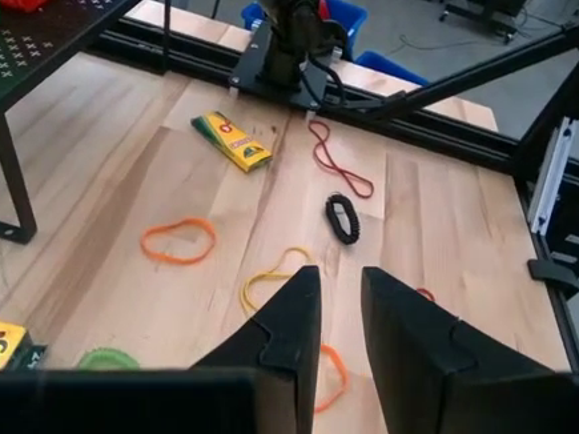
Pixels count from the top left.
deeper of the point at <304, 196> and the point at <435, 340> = point at <304, 196>
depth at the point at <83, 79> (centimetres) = 53.1
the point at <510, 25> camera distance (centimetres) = 337.7
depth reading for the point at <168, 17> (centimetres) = 51.6
